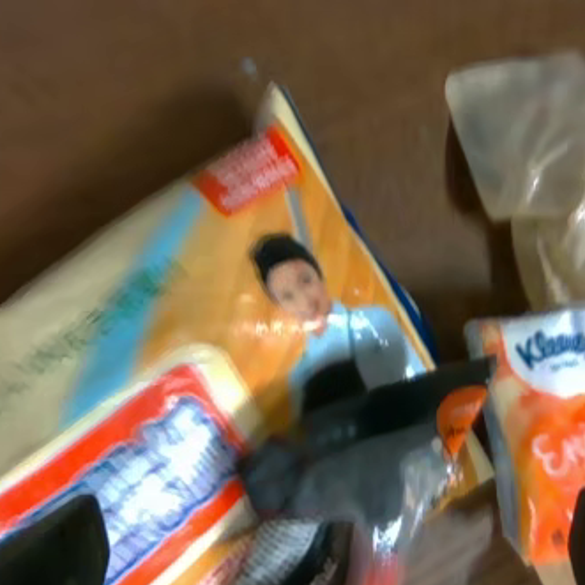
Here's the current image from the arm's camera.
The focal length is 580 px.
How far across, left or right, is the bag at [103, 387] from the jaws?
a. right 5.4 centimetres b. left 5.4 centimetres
b.
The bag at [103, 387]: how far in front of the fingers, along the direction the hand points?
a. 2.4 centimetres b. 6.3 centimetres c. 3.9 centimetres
c.
